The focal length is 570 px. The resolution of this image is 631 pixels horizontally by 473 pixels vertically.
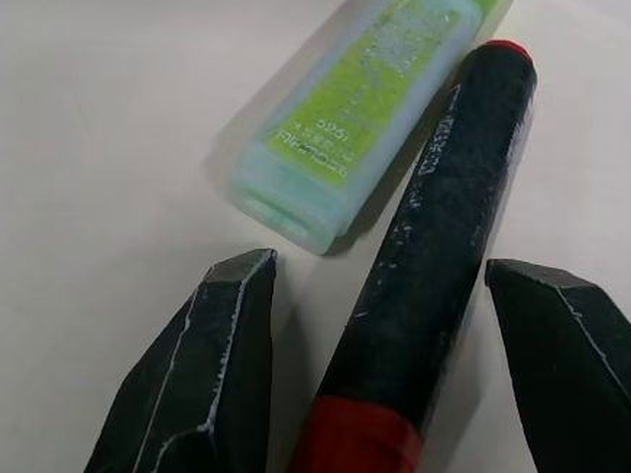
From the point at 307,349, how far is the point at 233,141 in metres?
0.047

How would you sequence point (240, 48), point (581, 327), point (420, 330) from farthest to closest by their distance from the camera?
point (240, 48), point (420, 330), point (581, 327)

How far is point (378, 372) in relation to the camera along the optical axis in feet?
0.294

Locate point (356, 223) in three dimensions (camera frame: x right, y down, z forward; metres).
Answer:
(0.009, -0.003, 0.119)

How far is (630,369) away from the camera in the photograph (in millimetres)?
64

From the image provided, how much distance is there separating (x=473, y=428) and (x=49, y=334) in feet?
0.243

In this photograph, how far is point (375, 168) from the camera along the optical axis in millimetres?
111

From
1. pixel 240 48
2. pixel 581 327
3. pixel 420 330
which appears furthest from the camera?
pixel 240 48

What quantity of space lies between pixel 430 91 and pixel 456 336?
56mm

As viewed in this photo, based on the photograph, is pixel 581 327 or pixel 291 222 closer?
pixel 581 327

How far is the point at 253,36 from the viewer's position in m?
0.139

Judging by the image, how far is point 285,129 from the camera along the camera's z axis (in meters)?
0.110

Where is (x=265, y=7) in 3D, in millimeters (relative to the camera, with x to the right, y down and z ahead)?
(-13, -59, 146)

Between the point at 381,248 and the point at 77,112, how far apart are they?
6.9cm

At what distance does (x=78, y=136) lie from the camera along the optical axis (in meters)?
0.116

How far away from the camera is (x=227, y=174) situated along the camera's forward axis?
0.118m

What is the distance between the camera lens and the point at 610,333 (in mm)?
68

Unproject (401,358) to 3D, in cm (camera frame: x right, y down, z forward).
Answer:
(1.4, 1.9, 9.1)

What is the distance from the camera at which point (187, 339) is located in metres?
0.072

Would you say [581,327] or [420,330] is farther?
[420,330]

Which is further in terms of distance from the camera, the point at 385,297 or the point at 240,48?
the point at 240,48

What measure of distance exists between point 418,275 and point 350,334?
1.6cm

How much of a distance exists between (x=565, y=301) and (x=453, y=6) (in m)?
0.090
